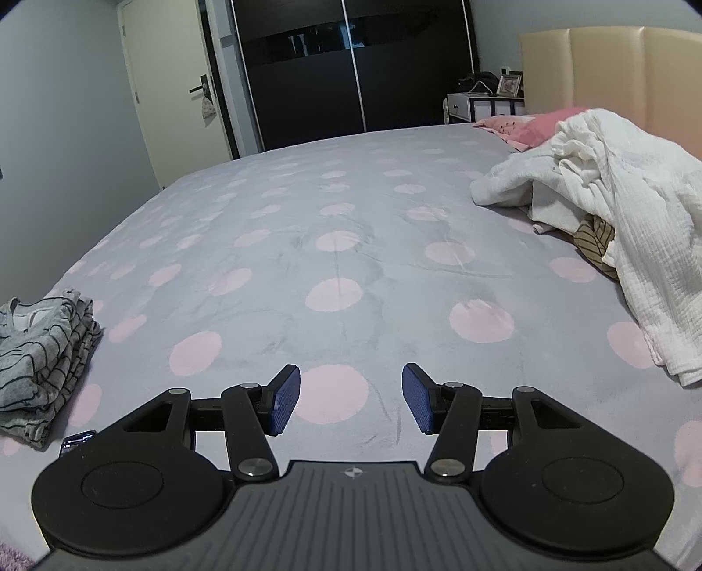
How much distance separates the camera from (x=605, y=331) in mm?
277

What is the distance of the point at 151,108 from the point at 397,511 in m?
2.88

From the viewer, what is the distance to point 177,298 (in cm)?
45.9

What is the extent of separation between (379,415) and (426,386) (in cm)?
17.0

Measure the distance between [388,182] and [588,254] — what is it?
0.50m

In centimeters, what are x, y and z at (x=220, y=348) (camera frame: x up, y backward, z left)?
(-6.6, -35.4, 15.4)

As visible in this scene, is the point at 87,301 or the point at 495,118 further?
the point at 495,118

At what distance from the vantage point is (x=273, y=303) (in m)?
0.41

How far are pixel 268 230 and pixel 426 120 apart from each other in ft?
6.79

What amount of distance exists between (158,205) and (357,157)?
77.4 centimetres

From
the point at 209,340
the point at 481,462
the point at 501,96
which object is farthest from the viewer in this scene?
the point at 501,96

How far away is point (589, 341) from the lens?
0.27m

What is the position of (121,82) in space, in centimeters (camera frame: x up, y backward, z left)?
(164.9, -165.7, 182.1)

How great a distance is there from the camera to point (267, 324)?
0.38m

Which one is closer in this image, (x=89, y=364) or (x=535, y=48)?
(x=89, y=364)

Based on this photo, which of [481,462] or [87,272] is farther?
[87,272]

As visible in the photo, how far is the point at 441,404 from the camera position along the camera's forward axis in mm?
94

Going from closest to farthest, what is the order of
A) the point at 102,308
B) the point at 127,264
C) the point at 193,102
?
the point at 102,308 < the point at 127,264 < the point at 193,102

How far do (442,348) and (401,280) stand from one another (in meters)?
0.13

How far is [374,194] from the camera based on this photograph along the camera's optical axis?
0.68 metres

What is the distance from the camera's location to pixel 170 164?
85.92 inches

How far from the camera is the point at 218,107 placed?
1.96 meters

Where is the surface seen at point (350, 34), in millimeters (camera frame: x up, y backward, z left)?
(1857, -1807, 17)
